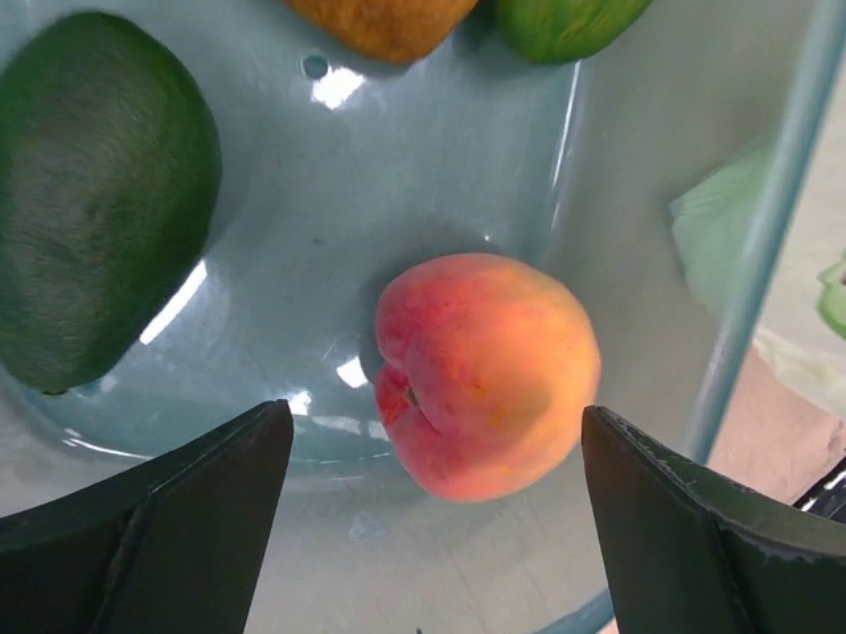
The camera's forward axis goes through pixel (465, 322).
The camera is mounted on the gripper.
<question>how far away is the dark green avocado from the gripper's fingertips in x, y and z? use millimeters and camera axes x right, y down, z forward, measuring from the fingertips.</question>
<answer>[-79, -53, -19]</answer>
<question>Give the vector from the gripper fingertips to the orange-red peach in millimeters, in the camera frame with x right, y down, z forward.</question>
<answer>[14, -9, 7]</answer>
